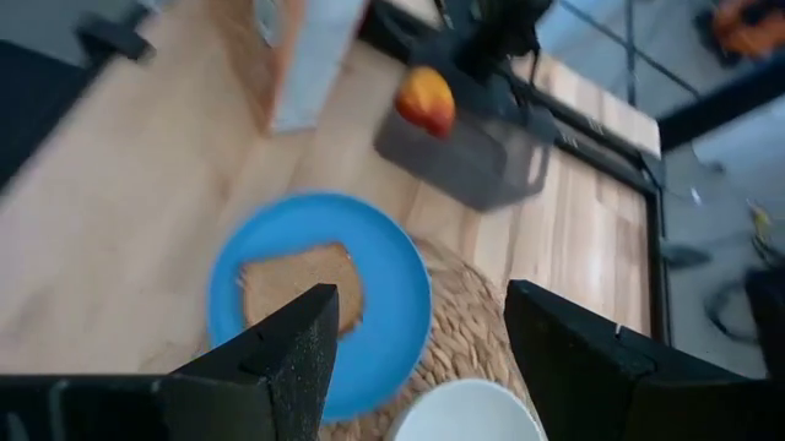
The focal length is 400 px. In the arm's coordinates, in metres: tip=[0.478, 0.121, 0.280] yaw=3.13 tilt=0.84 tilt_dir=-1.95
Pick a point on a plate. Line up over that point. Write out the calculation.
Plate: pixel (312, 219)
Going straight down, the gripper lands at: (280, 364)
Offset right in the image ≈ 0.011 m
Offset up in the image ≈ 0.128 m
Image right, in the arm's axes = (cos(yaw), sin(yaw)) = (cos(3.13), sin(3.13)) = (-1.000, 0.012)
Image up, in the arm's axes = (-sin(yaw), cos(yaw)) = (-0.012, -1.000)
Move = offset right × image right + offset up × image up = 0.011 × (-1.000, 0.012) + 0.128 × (-0.012, -1.000) = (-0.013, -0.128) m
New position = tip + move = (0.478, 0.121) + (-0.013, -0.128) = (0.465, -0.007) m
Length of the move = √((-0.013)² + (-0.128)²) = 0.129 m
Lined up before the move (within 0.02 m)? 0.129 ≥ 0.02, so no
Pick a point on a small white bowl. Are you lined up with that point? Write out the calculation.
Small white bowl: pixel (470, 410)
Going straight down, the gripper lands at: (280, 364)
Offset right in the image ≈ 0.157 m
Offset up in the image ≈ -0.036 m
Image right, in the arm's axes = (cos(yaw), sin(yaw)) = (cos(3.13), sin(3.13)) = (-1.000, 0.012)
Image up, in the arm's axes = (-sin(yaw), cos(yaw)) = (-0.012, -1.000)
Move = offset right × image right + offset up × image up = 0.157 × (-1.000, 0.012) + (-0.036) × (-0.012, -1.000) = (-0.157, 0.038) m
New position = tip + move = (0.478, 0.121) + (-0.157, 0.038) = (0.321, 0.159) m
Length of the move = √((-0.157)² + 0.038²) = 0.162 m
Lined up (within 0.02 m)? 0.162 ≥ 0.02, so no
